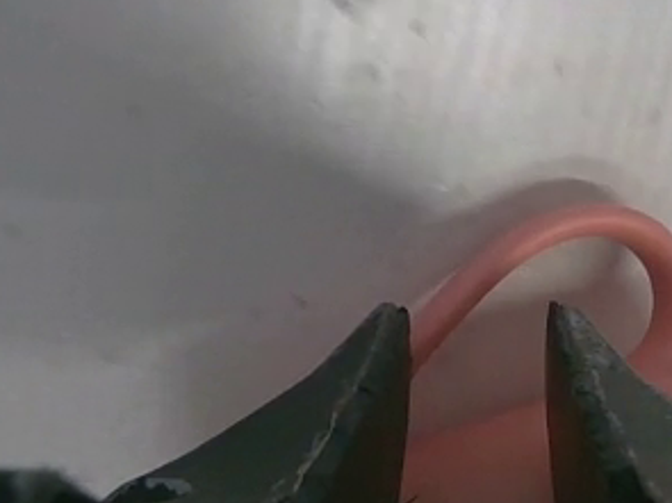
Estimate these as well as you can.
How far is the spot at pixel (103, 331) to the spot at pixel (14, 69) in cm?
roughly 4.5 cm
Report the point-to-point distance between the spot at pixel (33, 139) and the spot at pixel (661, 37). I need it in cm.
About 11.3 cm.
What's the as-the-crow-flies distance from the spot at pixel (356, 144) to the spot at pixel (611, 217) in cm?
My estimate is 5.5 cm.
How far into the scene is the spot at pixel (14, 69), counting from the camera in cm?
Close to 13.7 cm.
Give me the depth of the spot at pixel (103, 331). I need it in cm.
Approximately 15.8 cm.
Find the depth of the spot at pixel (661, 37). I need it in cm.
It's about 16.5 cm away.
